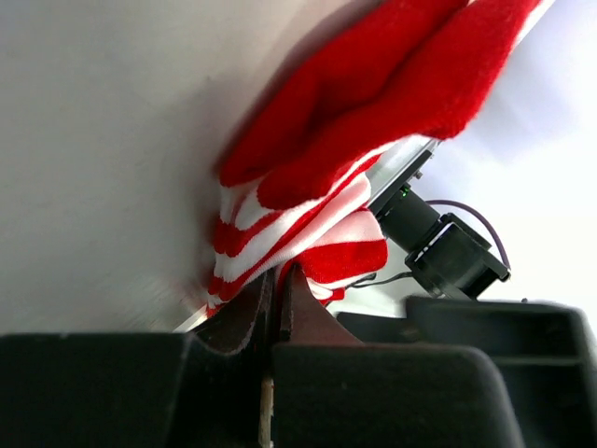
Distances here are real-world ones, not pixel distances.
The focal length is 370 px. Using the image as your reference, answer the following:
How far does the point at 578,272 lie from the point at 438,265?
0.423 m

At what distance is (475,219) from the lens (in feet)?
2.393

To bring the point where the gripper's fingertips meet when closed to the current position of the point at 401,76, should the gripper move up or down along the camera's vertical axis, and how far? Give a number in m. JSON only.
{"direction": "up", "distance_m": 0.060}

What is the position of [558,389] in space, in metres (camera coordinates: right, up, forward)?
(0.115, -0.072, 0.159)

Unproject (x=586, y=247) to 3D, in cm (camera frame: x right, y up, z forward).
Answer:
(49.5, -3.7, 61.7)

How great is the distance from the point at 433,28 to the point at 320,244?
0.081 m

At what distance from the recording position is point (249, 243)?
123mm

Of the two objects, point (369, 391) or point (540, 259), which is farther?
point (540, 259)

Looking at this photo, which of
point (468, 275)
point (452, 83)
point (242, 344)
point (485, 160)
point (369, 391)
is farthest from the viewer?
point (485, 160)

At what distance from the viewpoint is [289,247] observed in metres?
0.133

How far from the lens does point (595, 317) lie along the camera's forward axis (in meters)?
0.692

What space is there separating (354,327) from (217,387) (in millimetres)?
161

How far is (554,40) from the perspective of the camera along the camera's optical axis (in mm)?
487

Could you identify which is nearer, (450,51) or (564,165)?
(450,51)

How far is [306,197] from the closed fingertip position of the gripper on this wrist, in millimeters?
50

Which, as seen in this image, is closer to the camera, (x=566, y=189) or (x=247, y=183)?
(x=247, y=183)

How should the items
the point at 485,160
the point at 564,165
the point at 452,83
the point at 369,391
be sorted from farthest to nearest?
the point at 485,160, the point at 564,165, the point at 452,83, the point at 369,391

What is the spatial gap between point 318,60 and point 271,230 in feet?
0.176

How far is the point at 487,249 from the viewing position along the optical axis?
1.342 feet

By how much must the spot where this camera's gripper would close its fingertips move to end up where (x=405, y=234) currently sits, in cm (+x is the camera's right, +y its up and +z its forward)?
(13.6, 0.8, 28.9)

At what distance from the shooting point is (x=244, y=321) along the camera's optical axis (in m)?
0.086

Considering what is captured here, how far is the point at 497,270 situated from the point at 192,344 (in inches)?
16.95

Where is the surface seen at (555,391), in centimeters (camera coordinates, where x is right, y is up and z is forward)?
(11.3, -7.2, 15.8)

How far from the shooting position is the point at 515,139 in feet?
1.946

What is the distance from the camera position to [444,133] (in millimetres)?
101

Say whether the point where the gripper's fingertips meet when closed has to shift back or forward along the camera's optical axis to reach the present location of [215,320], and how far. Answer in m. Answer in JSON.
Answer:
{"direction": "back", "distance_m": 0.063}

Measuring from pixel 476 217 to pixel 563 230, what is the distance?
148mm
